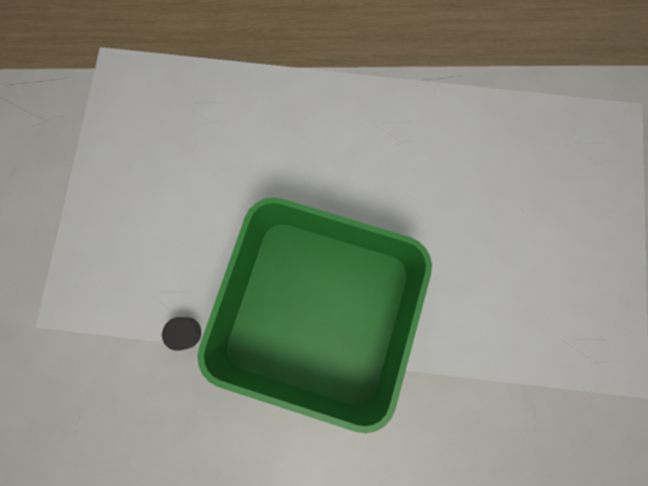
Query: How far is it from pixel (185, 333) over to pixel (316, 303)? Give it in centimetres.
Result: approx. 9.3 centimeters
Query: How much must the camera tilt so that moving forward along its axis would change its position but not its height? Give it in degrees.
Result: approx. 80°
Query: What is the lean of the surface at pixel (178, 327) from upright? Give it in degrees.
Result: approx. 90°
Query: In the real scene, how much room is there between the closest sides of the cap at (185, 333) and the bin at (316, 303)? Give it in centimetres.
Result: approx. 1.7 centimeters
